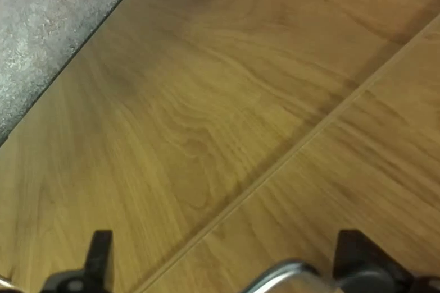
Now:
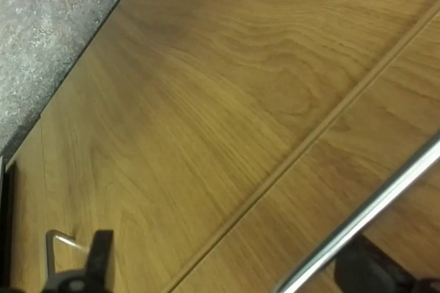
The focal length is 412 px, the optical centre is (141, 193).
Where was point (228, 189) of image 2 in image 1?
[133, 266]
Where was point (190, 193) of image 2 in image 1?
hidden
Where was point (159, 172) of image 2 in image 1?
[87, 231]
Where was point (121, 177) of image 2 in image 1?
[58, 226]
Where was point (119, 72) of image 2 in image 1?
[78, 112]
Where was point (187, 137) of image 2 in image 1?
[114, 202]
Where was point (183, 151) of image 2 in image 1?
[108, 215]
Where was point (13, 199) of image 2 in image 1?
out of view
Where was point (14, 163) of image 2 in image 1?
out of view
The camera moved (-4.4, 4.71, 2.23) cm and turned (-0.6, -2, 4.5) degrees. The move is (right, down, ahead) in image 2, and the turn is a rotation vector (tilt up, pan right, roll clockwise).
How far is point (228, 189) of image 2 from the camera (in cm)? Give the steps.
In image 1: (133, 266)
Lens distortion: small
With the camera's turn undone = (133, 266) rotated by (0.6, 2, -4.5) degrees = (153, 261)
Disparity in x = 153 − 228 = -75 px
Pixels from centre = 153 − 141 = 12 px
Depth = (focal length × move right − pixels from centre × move ahead) ÷ disparity = (412 × (-4.4) − 12 × 2.23) ÷ (-75) = (-1812.8 − 26.76) ÷ (-75) = -1839.56 ÷ (-75) = 24.5 cm
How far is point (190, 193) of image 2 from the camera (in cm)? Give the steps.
In image 1: hidden, so can't triangulate
Estimated depth ≈ 27.5 cm
